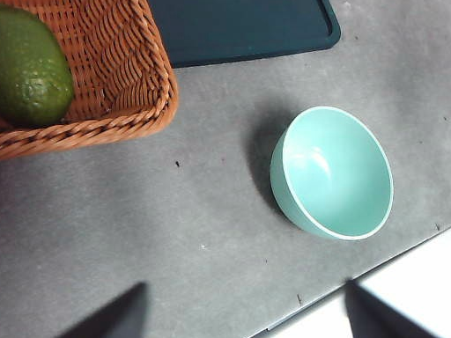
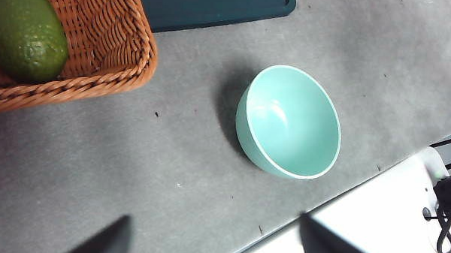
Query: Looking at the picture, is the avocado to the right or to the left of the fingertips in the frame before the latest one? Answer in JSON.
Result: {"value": "left"}
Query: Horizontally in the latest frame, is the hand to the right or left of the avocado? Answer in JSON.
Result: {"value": "right"}
